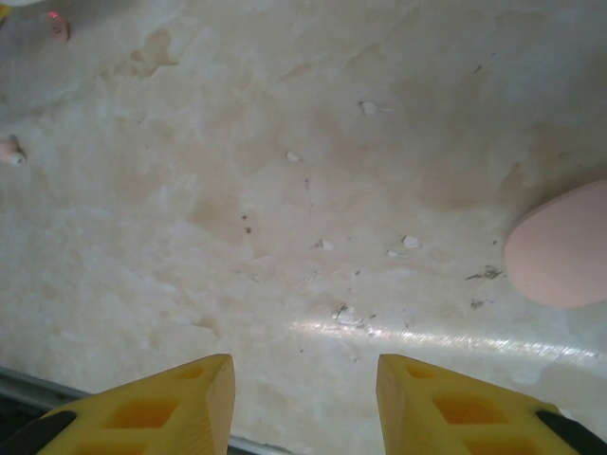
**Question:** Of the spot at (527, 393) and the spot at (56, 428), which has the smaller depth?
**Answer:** I'd say the spot at (56, 428).

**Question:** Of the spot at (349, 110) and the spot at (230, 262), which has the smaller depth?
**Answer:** I'd say the spot at (349, 110).

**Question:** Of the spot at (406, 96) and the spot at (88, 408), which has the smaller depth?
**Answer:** I'd say the spot at (88, 408).

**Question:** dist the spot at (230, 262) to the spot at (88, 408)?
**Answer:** Around 18.5 cm.

